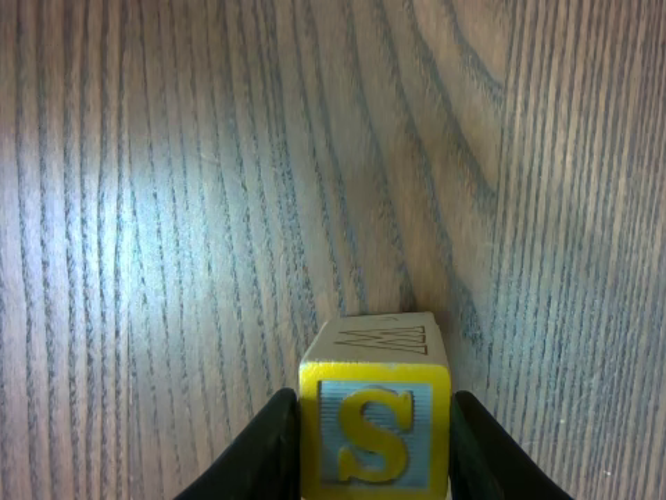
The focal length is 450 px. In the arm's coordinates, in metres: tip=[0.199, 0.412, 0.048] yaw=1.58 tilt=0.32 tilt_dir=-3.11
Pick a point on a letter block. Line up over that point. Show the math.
Letter block: pixel (371, 418)
Going straight down, the gripper lands at: (386, 413)
Error right in the image ≈ -0.003 m
Error up in the image ≈ 0.004 m
Image right, in the arm's axes = (cos(yaw), sin(yaw)) = (cos(1.58), sin(1.58)) = (-0.009, 1.000)
Image up, in the arm's axes = (-sin(yaw), cos(yaw)) = (-1.000, -0.009)
Move = error right * image right + error up * image up = -0.003 * (-0.009, 1.000) + 0.004 * (-1.000, -0.009) = (-0.004, -0.003) m
New position = tip + move = (0.199, 0.412) + (-0.004, -0.003) = (0.195, 0.409) m
Length of the move = sqrt((-0.004)^2 + (-0.003)^2) = 0.005 m
Already lined up (within 0.02 m)? 0.005 < 0.02, so yes
